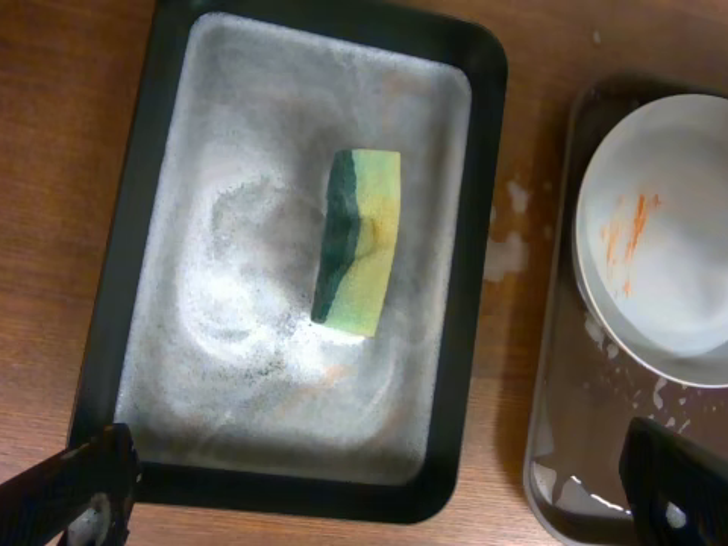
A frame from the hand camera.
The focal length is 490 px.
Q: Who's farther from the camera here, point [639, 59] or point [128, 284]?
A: point [639, 59]
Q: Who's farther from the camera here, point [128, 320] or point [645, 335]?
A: point [645, 335]
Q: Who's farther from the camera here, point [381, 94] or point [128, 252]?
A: point [381, 94]
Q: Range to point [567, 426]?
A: 30.1 cm
